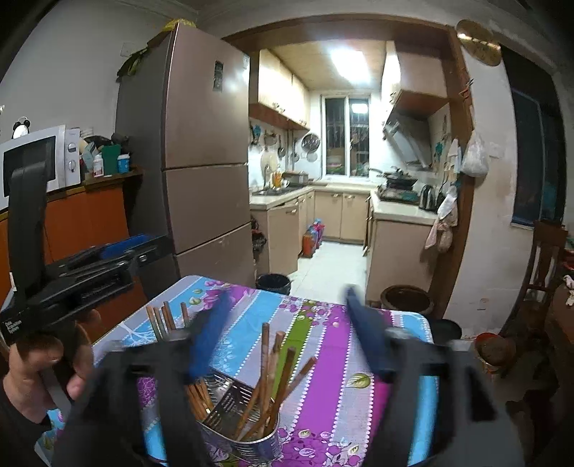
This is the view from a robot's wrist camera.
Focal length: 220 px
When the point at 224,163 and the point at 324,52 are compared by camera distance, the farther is the point at 324,52.
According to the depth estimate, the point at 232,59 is 853 mm from the camera.
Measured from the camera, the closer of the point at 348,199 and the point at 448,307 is the point at 448,307.
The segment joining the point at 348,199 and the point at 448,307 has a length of 2003 mm.
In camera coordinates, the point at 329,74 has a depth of 2239 mm.
